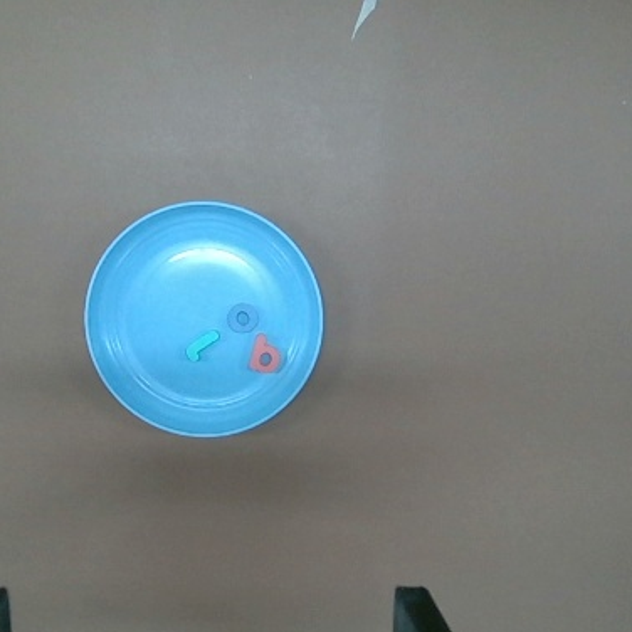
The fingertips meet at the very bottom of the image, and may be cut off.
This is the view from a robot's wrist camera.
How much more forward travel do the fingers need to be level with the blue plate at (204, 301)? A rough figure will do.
0.40 m
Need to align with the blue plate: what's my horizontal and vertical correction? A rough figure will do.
left: 0.03 m, up: 0.07 m
